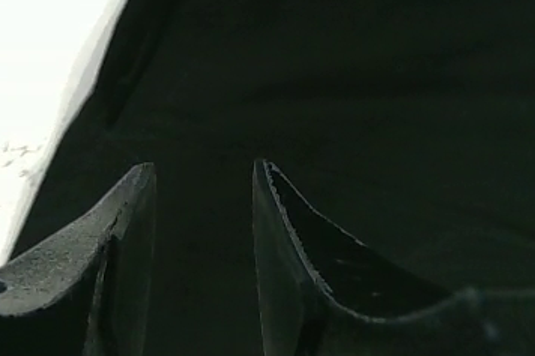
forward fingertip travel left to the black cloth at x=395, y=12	9 cm
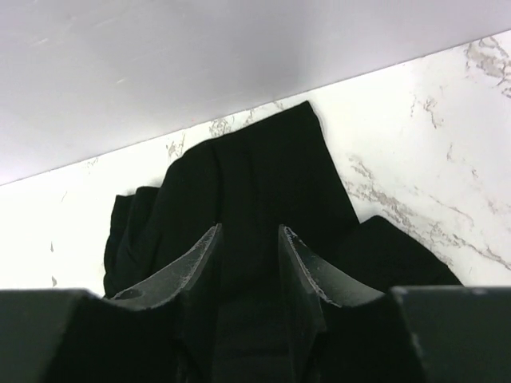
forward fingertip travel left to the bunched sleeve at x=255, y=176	6 cm
